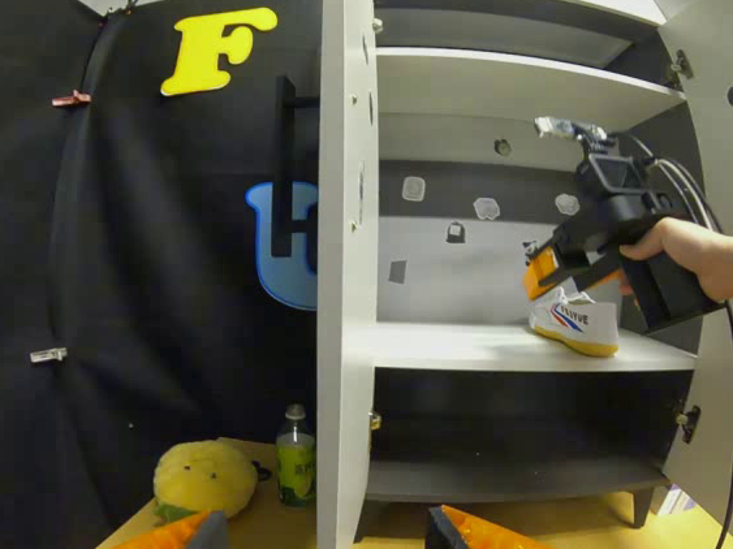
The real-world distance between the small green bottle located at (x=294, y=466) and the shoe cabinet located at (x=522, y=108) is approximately 31.0 inches.
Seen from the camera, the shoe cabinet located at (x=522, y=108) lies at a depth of 25.9 inches.
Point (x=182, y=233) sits 33.6 inches from the camera.
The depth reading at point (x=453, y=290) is 29.2 inches.
